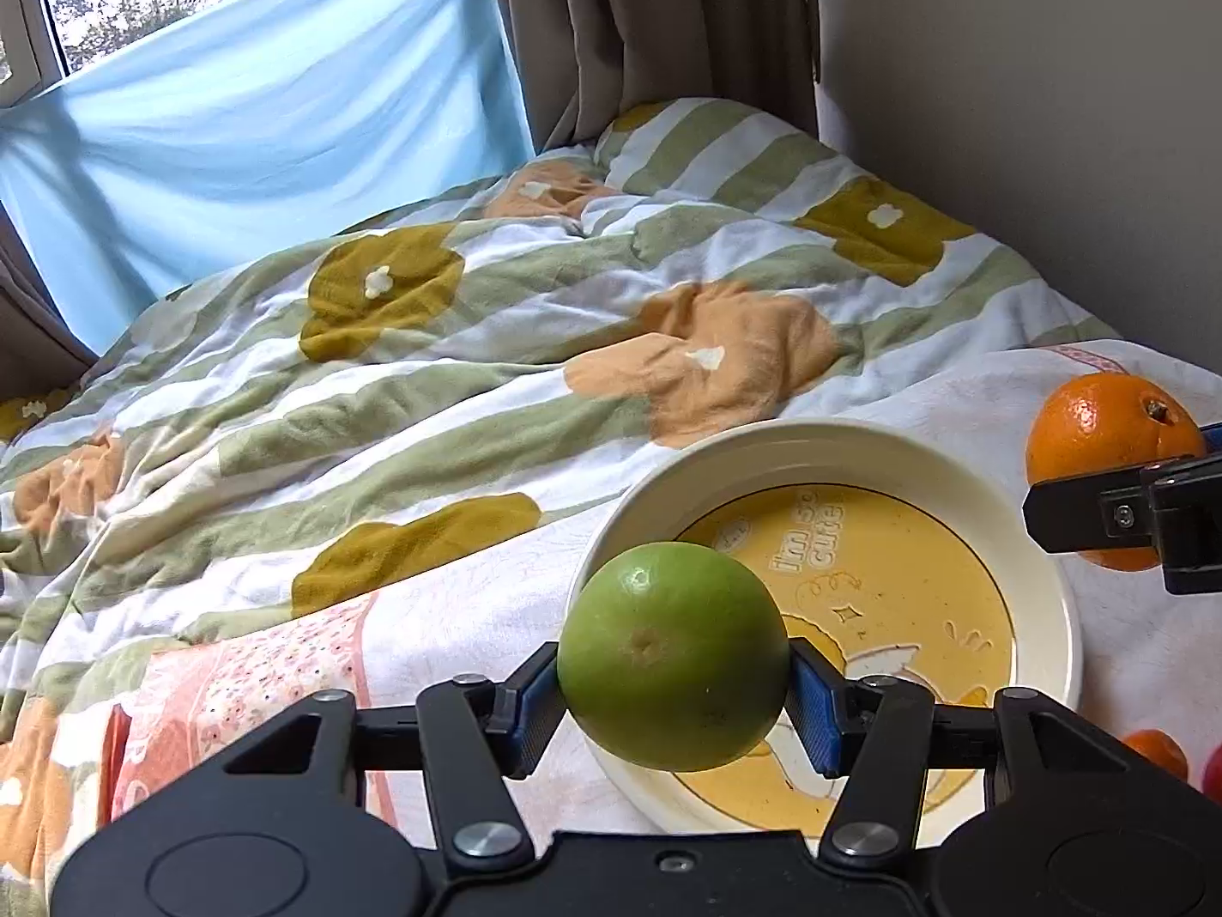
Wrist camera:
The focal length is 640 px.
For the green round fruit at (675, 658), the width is 0.047 metres.
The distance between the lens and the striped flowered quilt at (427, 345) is 0.702 metres.
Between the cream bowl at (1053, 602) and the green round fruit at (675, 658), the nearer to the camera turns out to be the green round fruit.
